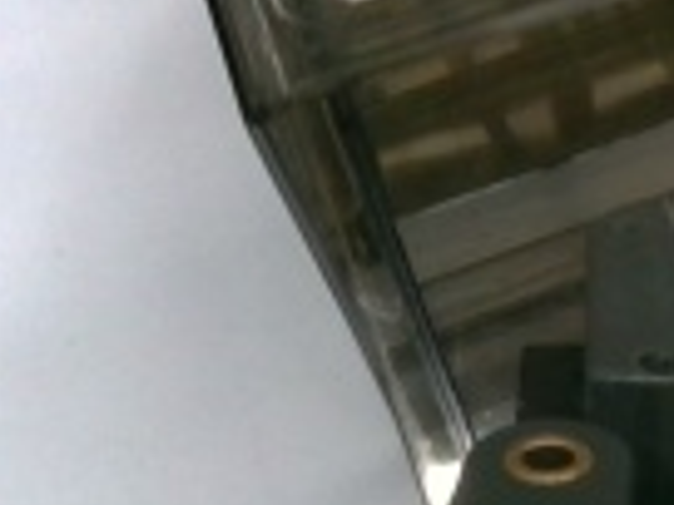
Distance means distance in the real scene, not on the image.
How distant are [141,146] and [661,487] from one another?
169 mm

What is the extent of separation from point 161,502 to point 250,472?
16 millimetres

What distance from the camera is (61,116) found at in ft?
0.777

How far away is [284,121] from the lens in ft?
0.341

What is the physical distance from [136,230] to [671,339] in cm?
15.5

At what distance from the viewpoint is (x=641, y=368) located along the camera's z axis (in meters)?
0.078

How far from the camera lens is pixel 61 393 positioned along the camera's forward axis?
210 mm

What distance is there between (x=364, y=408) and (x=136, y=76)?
0.089 metres

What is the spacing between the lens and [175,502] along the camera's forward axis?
19.6 centimetres

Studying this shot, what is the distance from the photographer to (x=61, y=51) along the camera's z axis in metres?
0.245

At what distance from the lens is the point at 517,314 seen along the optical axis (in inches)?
6.36

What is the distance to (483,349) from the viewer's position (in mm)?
164

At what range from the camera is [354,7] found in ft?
0.350

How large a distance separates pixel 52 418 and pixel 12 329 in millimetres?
20

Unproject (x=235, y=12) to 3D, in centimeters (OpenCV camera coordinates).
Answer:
(-0.9, -2.3, 10.7)

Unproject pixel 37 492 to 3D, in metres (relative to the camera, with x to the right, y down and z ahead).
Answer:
(-0.050, 0.041, 0.202)

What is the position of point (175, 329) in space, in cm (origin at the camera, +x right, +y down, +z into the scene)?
(-2.8, 1.4, 21.1)
